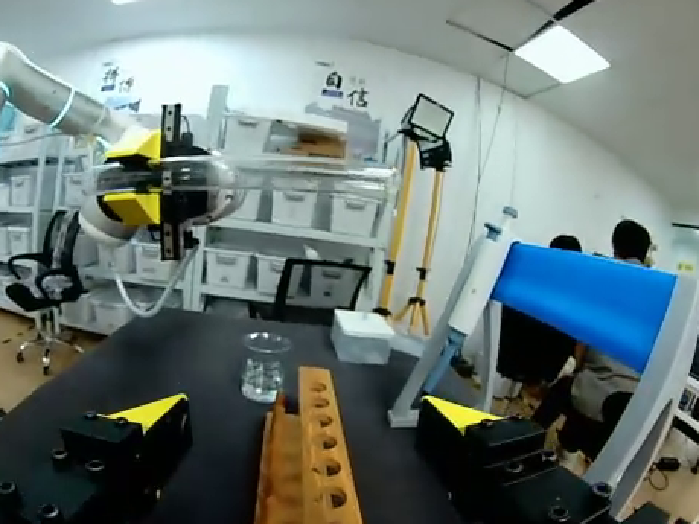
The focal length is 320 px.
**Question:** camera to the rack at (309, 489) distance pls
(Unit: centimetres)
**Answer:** 16.7 centimetres

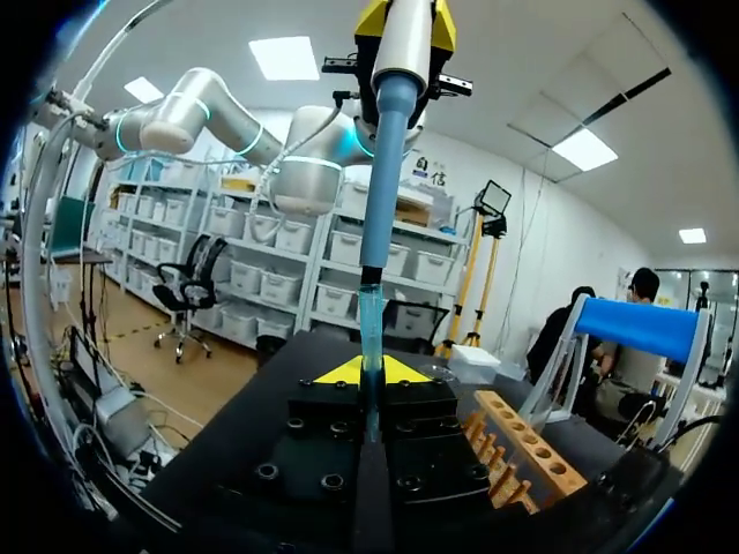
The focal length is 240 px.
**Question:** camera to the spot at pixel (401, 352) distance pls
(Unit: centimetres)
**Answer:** 71.3 centimetres

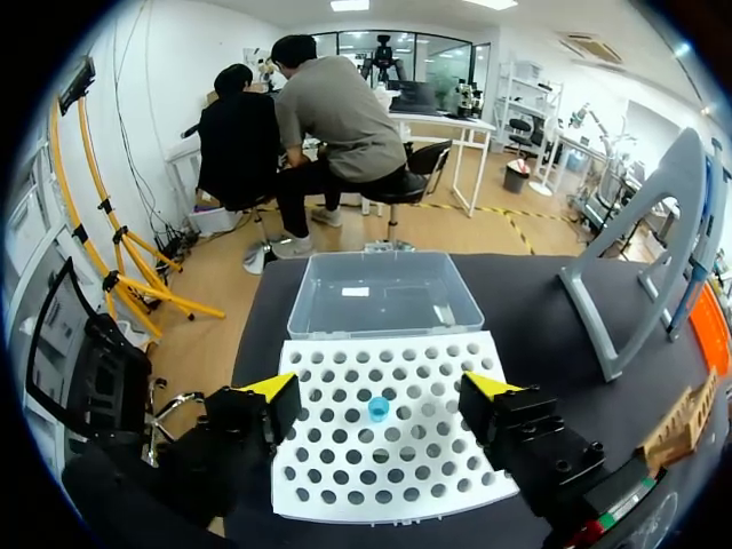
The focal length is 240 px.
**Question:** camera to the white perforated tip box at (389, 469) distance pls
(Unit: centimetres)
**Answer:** 9.1 centimetres

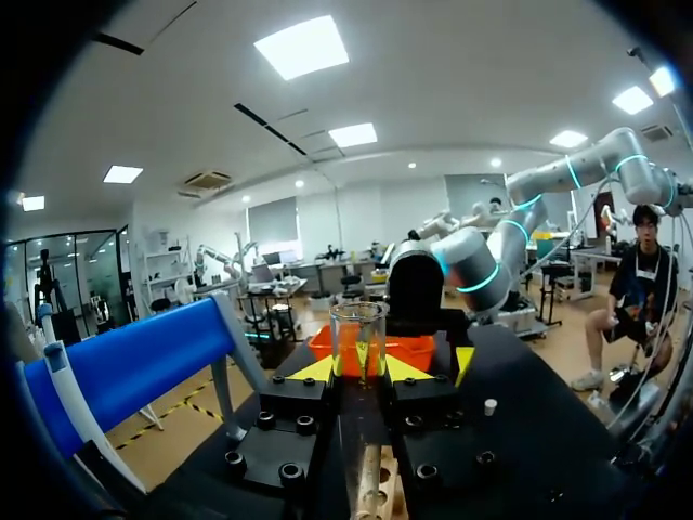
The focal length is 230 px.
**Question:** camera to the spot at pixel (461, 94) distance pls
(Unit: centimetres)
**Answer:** 176.9 centimetres

